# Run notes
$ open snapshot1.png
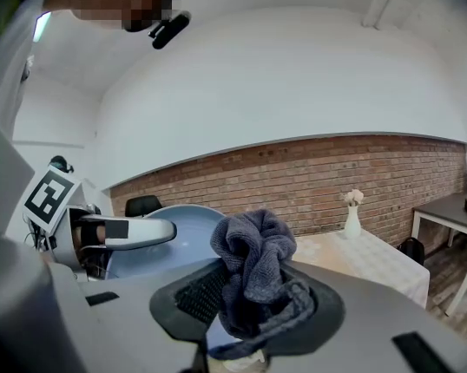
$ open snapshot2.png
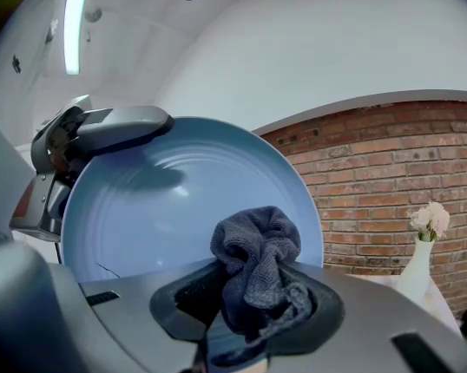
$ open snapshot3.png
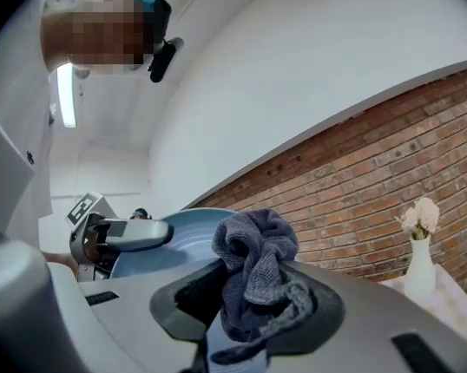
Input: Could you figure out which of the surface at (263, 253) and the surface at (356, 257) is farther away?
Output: surface at (356, 257)
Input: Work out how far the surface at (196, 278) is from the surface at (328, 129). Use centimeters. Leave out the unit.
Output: 77.4
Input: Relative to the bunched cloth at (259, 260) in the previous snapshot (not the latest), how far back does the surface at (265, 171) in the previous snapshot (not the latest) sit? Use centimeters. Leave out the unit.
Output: 7.9
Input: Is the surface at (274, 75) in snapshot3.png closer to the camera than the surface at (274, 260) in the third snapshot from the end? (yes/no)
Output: No.
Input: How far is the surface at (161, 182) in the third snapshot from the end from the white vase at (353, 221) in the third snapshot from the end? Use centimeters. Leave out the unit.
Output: 178.7
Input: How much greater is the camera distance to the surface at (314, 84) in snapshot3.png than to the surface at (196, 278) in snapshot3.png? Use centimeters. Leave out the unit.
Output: 40.1
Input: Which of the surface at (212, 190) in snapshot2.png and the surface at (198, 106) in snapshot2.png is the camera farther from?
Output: surface at (198, 106) in snapshot2.png
